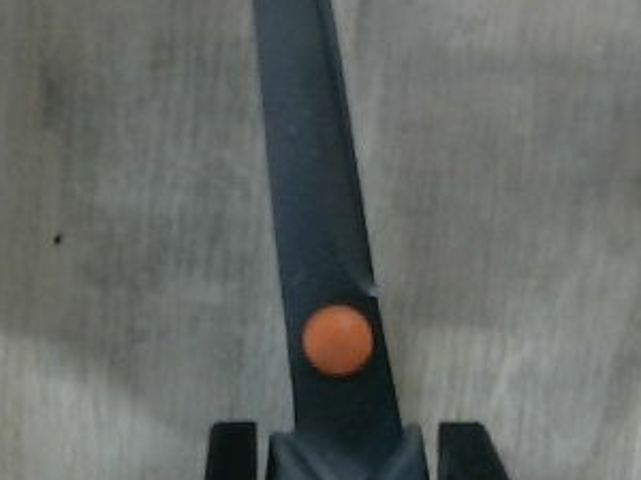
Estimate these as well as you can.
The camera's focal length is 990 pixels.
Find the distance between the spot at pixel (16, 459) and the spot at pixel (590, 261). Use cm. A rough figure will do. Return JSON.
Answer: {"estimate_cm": 10}
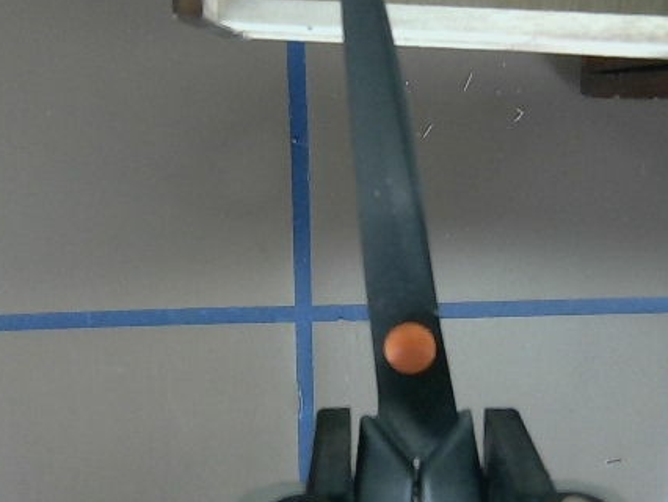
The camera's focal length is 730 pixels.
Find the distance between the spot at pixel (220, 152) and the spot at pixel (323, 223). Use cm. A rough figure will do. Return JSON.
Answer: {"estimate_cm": 7}
